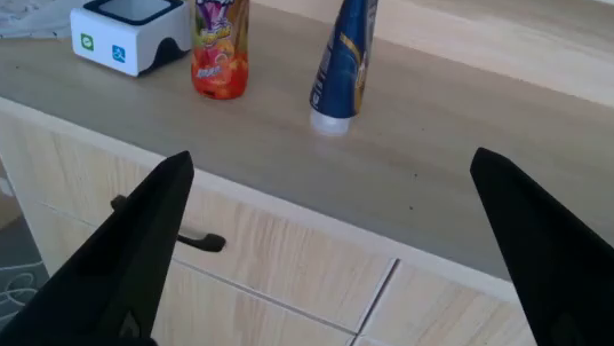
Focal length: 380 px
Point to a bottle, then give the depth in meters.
x=221, y=29, 0.385 m

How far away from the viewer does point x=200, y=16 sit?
0.383 m

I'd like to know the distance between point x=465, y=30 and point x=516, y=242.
0.617 m

